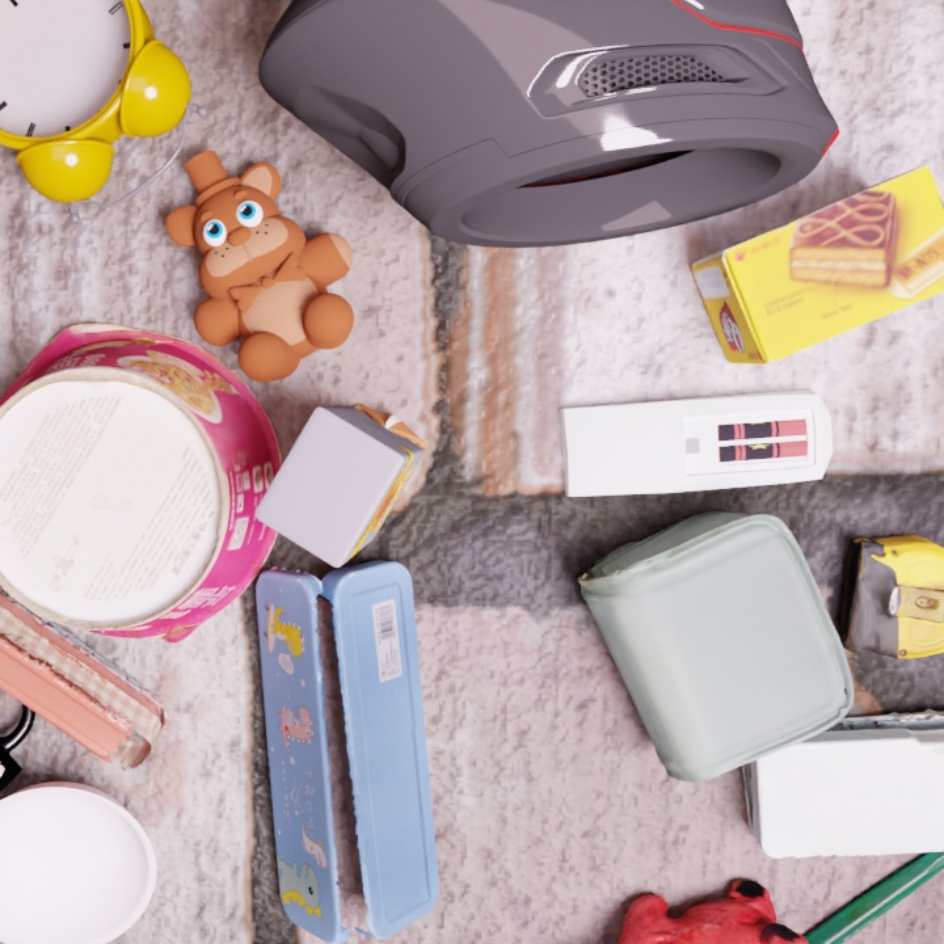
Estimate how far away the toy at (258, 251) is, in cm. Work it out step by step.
Edge pixels: (258, 162), (258, 381)
True size: about 11.7 cm
Size in the image = 381 - 162 = 219 px
Focal length: about 1200 px
Depth = focal length * true size / size in the image = 1200 * 11.7 / 219 = 64.1 cm
